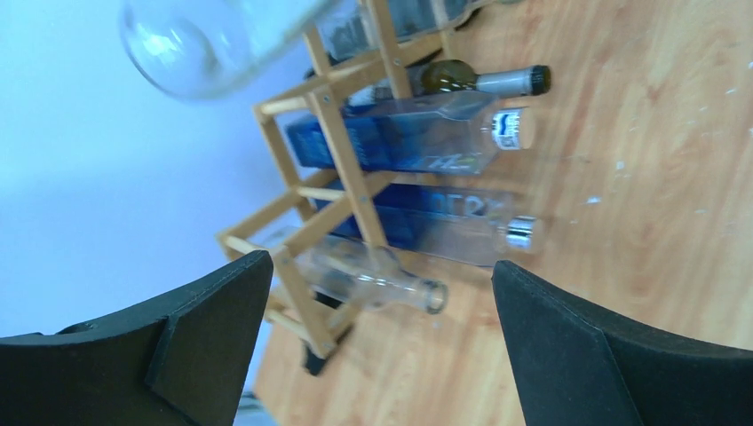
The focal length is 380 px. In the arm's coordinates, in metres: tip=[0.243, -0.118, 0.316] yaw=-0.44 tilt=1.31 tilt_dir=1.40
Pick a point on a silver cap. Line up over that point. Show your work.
Silver cap: at (524, 235)
Spot straight below the gripper: (618, 315)
Offset right in the image ≈ -0.041 m
Offset up in the image ≈ 0.066 m
Image right, in the arm's axes = (cos(yaw), sin(yaw)) = (cos(-0.44), sin(-0.44)) = (0.905, -0.426)
Image up, in the arm's axes = (-sin(yaw), cos(yaw)) = (0.426, 0.905)
Move = offset right · image right + offset up · image up = -0.041 · (0.905, -0.426) + 0.066 · (0.426, 0.905) = (-0.009, 0.077) m
Target = tip + move = (0.243, -0.118) + (-0.009, 0.077) = (0.234, -0.041) m
Distance to move = √((-0.009)² + 0.077²) = 0.078 m
Already lined up (within 0.02 m)? 0.078 ≥ 0.02, so no
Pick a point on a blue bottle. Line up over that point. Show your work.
Blue bottle: at (455, 224)
Spot straight below the gripper: (618, 315)
Offset right in the image ≈ -0.110 m
Offset up in the image ≈ 0.091 m
Image right, in the arm's axes = (cos(yaw), sin(yaw)) = (cos(-0.44), sin(-0.44)) = (0.905, -0.426)
Image up, in the arm's axes = (-sin(yaw), cos(yaw)) = (0.426, 0.905)
Move = offset right · image right + offset up · image up = -0.110 · (0.905, -0.426) + 0.091 · (0.426, 0.905) = (-0.061, 0.129) m
Target = tip + move = (0.243, -0.118) + (-0.061, 0.129) = (0.182, 0.011) m
Distance to move = √((-0.061)² + 0.129²) = 0.143 m
Already lined up (within 0.02 m)? 0.143 ≥ 0.02, so no
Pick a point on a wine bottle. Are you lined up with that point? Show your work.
Wine bottle: at (438, 133)
Spot straight below the gripper: (618, 315)
Offset right in the image ≈ -0.071 m
Offset up in the image ≈ 0.146 m
Image right, in the arm's axes = (cos(yaw), sin(yaw)) = (cos(-0.44), sin(-0.44)) = (0.905, -0.426)
Image up, in the arm's axes = (-sin(yaw), cos(yaw)) = (0.426, 0.905)
Move = offset right · image right + offset up · image up = -0.071 · (0.905, -0.426) + 0.146 · (0.426, 0.905) = (-0.002, 0.162) m
Target = tip + move = (0.243, -0.118) + (-0.002, 0.162) = (0.241, 0.044) m
Distance to move = √((-0.002)² + 0.162²) = 0.162 m
Lined up (within 0.02 m)? 0.162 ≥ 0.02, so no
